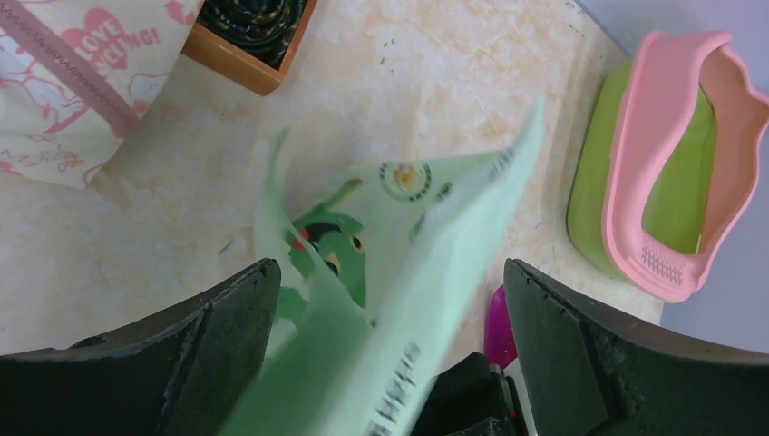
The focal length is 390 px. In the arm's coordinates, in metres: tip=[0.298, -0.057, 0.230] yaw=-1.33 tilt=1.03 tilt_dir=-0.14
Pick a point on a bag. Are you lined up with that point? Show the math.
Bag: at (89, 50)
Going straight down, the gripper lands at: (254, 250)
Gap right in the image ~ -0.112 m
Gap up in the image ~ 0.116 m
Image right, in the arm's axes = (cos(yaw), sin(yaw)) = (cos(-1.33), sin(-1.33)) = (0.238, -0.971)
Image up, in the arm's axes = (-sin(yaw), cos(yaw)) = (0.971, 0.238)
Move = gap right * image right + gap up * image up = -0.112 * (0.238, -0.971) + 0.116 * (0.971, 0.238) = (0.086, 0.136) m
Goal = tip + move = (0.298, -0.057) + (0.086, 0.136) = (0.384, 0.079) m
Length of the move = sqrt(0.086**2 + 0.136**2) = 0.161 m
Lined up (within 0.02 m)? 0.161 >= 0.02, so no
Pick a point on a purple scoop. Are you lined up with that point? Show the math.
Purple scoop: at (501, 351)
Going straight down, the gripper lands at: (254, 250)
Gap right in the image ~ 0.284 m
Gap up in the image ~ -0.123 m
Image right, in the arm's axes = (cos(yaw), sin(yaw)) = (cos(-1.33), sin(-1.33)) = (0.238, -0.971)
Image up, in the arm's axes = (-sin(yaw), cos(yaw)) = (0.971, 0.238)
Move = gap right * image right + gap up * image up = 0.284 * (0.238, -0.971) + (-0.123) * (0.971, 0.238) = (-0.052, -0.305) m
Goal = tip + move = (0.298, -0.057) + (-0.052, -0.305) = (0.246, -0.362) m
Length of the move = sqrt((-0.052)**2 + (-0.305)**2) = 0.309 m
Lined up (within 0.02 m)? 0.309 >= 0.02, so no
